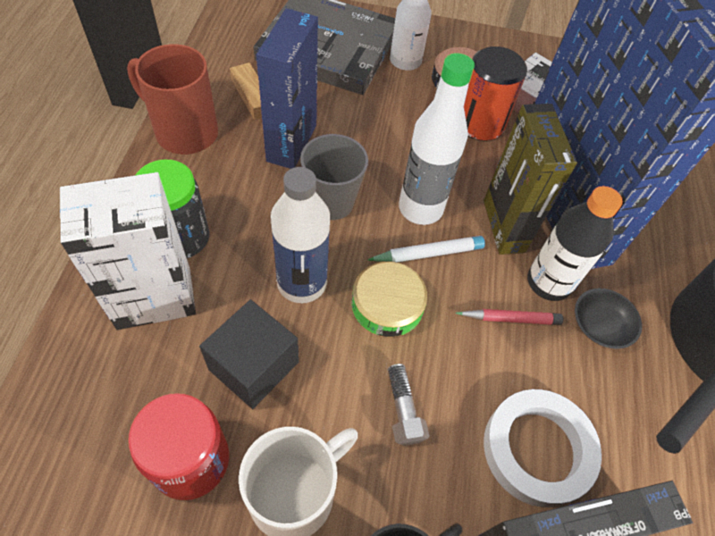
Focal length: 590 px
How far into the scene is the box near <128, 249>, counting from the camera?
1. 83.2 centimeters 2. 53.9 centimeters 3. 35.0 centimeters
2
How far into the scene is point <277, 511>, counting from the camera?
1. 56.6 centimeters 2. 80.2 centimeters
1
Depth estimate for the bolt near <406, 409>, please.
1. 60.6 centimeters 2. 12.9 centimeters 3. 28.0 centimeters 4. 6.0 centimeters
1
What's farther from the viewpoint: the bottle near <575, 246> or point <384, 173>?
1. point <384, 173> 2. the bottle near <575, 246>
1
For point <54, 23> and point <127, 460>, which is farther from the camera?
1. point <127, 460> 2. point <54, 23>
2
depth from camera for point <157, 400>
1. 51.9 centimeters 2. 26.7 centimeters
1
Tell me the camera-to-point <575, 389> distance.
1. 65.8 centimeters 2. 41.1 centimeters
1
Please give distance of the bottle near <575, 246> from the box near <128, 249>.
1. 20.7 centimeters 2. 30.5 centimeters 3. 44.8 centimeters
3
